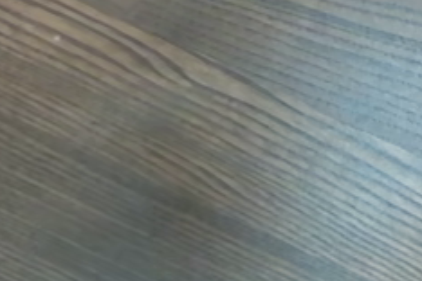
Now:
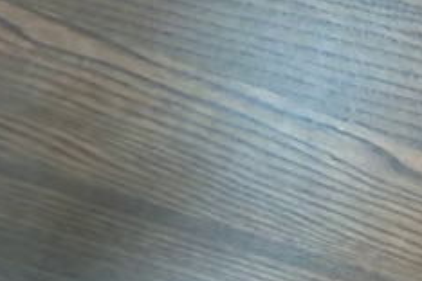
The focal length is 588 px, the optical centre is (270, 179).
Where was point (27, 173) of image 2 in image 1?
[170, 198]
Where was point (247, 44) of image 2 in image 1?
[382, 100]
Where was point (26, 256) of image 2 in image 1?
[158, 273]
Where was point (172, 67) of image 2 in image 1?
[310, 115]
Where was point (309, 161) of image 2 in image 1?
out of view
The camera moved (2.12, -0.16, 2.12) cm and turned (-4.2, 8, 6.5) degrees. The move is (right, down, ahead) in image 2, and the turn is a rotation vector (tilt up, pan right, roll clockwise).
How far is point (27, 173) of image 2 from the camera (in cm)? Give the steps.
Same point in image 1: (170, 198)
Lens distortion: small
With the camera's turn undone = (170, 198) rotated by (4.2, -8, -6.5) degrees = (84, 171)
Parallax in x = 84 − 27 = 57 px
Pixels from centre = 84 − 270 = -186 px
Depth = (focal length × move right − pixels from centre × move ahead) / parallax = (588 × 2.12 − (-186) × 2.12) / 57 = (1246.56 − (-394.32)) / 57 = 1640.88 / 57 = 28.8 cm
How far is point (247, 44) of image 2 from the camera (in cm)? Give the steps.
Same point in image 1: (382, 100)
Lens distortion: small
With the camera's turn undone = (382, 100) rotated by (4.2, -8, -6.5) degrees = (288, 50)
Parallax in x = 288 − 247 = 41 px
Pixels from centre = 288 − 270 = 18 px
Depth = (focal length × move right − pixels from centre × move ahead) / parallax = (588 × 2.12 − 18 × 2.12) / 41 = (1246.56 − 38.16) / 41 = 1208.4 / 41 = 29.5 cm
